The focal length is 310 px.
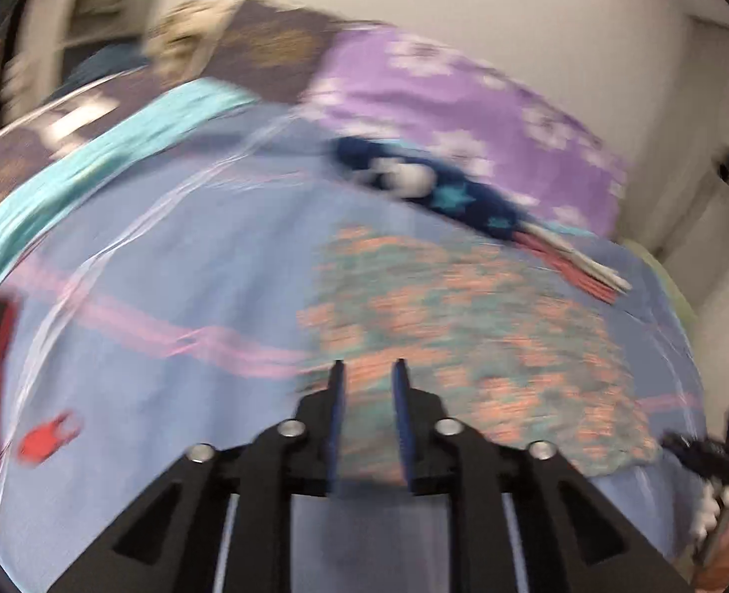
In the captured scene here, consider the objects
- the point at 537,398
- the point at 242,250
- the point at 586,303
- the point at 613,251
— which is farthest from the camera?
the point at 613,251

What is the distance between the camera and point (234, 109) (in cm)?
53.6

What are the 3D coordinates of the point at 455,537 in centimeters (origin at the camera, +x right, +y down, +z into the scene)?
(1.7, 4.7, 4.4)

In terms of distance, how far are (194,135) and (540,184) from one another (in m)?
1.202

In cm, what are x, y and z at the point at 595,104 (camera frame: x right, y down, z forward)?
(112.4, -93.3, 95.1)

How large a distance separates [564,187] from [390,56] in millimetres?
889

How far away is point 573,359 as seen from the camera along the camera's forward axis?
0.984 ft

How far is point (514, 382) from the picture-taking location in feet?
0.796

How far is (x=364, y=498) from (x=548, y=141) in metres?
1.370

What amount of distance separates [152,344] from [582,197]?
4.939 feet

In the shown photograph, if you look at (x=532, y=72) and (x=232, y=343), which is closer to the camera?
(x=232, y=343)

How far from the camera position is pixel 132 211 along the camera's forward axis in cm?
28.3

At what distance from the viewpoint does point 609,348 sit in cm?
34.6

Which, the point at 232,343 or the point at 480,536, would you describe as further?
the point at 232,343

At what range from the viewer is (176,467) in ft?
0.186

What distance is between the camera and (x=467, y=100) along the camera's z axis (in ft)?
3.079

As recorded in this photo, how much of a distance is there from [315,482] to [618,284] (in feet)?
2.237

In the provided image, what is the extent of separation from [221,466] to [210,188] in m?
0.422

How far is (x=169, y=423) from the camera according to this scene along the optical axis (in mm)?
155

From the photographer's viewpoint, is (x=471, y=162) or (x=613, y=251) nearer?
(x=613, y=251)

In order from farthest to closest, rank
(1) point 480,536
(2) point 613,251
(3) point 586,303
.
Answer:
(2) point 613,251
(3) point 586,303
(1) point 480,536

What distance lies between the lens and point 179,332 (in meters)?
0.208

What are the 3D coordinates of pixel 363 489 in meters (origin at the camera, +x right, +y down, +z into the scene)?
(-0.002, 0.114, 0.156)
